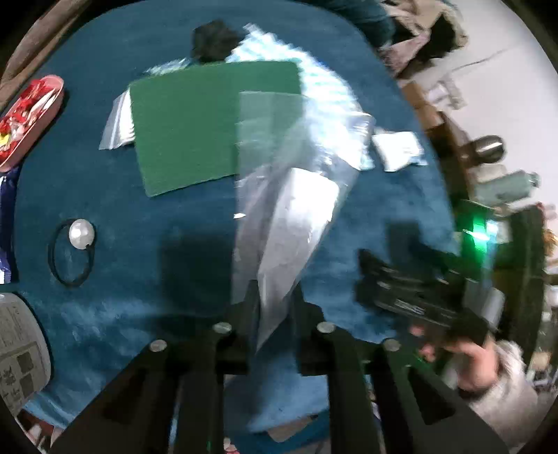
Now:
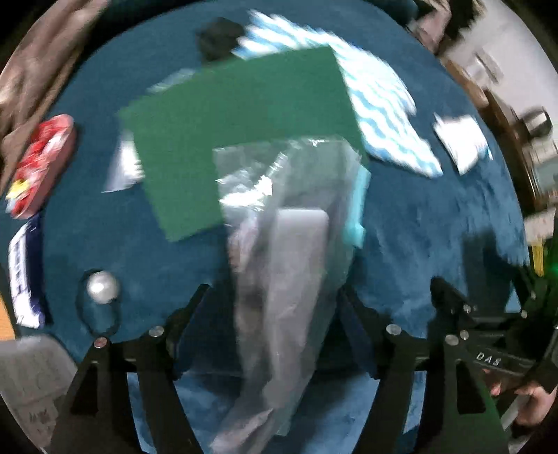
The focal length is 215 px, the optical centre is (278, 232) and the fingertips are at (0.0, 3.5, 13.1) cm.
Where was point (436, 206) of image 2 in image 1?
[363, 194]
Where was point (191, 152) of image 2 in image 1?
[179, 127]
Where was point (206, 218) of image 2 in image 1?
[185, 179]
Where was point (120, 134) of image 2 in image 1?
[119, 100]
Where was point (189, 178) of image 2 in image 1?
[175, 146]
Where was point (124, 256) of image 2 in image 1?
[102, 207]
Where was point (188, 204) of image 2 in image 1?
[171, 167]
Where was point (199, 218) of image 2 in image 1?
[179, 179]
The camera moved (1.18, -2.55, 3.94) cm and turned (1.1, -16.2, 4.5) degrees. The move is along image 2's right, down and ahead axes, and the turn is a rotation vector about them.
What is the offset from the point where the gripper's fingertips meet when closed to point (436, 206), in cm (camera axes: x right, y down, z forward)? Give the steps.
Same point in image 1: (363, 194)
Lens distortion: large, but it mostly cancels out here
Corrected for the turn = (363, 194) rotated by (-1.1, 16.2, -4.5) degrees = (440, 182)
Shift in y = 182 - 206 = -24 px
Pixels from centre = 182 - 232 = -50 px
Depth = (focal length * move down - pixels from centre * move ahead) / shift = (215 * (-2.55) - (-50) * 3.94) / (-24) = (-548.25 - (-197)) / (-24) = -351.25 / (-24) = 14.6 cm
Right of the camera ≈ 13.5 cm
Down from the camera ≈ -2.3 cm
Offset = (right, down, depth) - fingertips = (13.5, -2.3, 14.6) - (0.0, 3.5, 13.1) = (13.5, -5.8, 1.5) cm
Is that point where the fingertips would close? no
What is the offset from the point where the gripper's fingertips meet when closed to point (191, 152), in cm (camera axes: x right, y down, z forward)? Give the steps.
Same point in image 1: (179, 127)
Lens distortion: too large to triangulate
Depth ≈ 11.5 cm
Right of the camera ≈ -5.2 cm
Down from the camera ≈ -4.8 cm
Offset = (right, down, depth) - fingertips = (-5.2, -4.8, 11.5) - (0.0, 3.5, 13.1) = (-5.2, -8.3, -1.6) cm
Is that point where the fingertips would close? no
